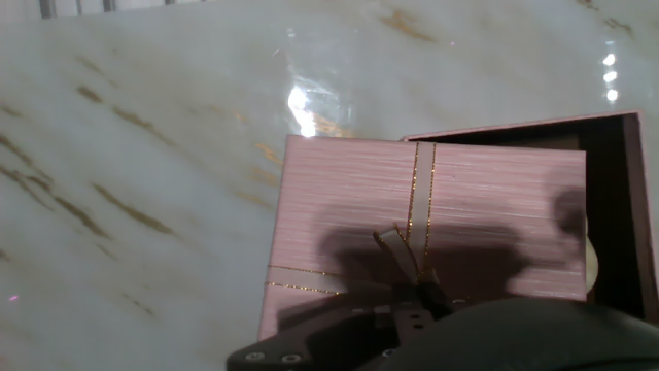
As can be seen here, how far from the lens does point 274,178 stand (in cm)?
34.7

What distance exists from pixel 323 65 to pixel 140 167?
0.154 m

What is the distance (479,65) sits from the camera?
0.350m

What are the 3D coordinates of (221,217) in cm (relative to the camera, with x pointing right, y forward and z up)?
(-8.5, 34.6, -2.3)

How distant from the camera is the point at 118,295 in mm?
346

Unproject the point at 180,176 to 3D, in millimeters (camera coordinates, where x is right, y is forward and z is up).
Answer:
(-115, 344, 8)

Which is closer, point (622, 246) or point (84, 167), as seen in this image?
point (622, 246)

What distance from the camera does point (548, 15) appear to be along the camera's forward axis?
351 mm

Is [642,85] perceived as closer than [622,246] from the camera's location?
No

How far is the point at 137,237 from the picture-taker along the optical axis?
34.5 cm

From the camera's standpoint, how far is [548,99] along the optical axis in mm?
352

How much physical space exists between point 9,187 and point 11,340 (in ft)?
0.374

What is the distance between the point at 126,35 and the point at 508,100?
0.938 ft

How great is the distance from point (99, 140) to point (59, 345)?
0.155m

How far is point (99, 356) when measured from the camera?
34.8 centimetres

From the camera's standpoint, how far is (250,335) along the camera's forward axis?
0.350 m

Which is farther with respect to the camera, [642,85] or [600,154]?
[642,85]

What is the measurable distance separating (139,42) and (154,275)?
0.561ft

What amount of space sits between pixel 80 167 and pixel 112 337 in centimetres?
12.8

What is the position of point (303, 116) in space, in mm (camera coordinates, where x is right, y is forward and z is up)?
(-24, 346, 52)

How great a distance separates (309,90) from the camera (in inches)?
13.61
